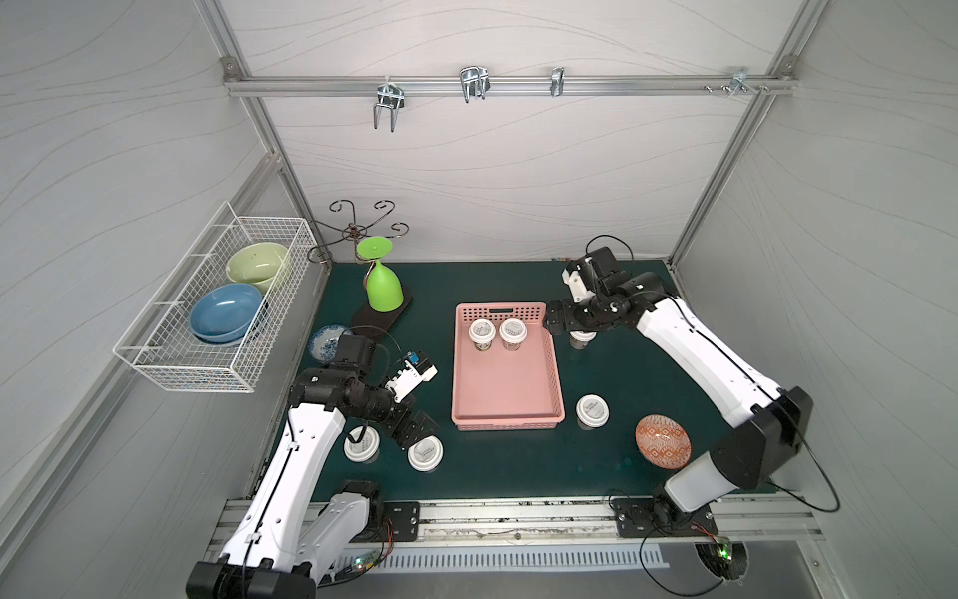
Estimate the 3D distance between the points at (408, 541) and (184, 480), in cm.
42.9
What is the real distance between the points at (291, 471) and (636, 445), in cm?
68.7
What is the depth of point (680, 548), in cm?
72.4
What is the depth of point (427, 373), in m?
0.670
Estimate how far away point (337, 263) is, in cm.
126.4
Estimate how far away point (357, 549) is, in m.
0.716
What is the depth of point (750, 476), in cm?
45.1
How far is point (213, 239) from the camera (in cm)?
72.2
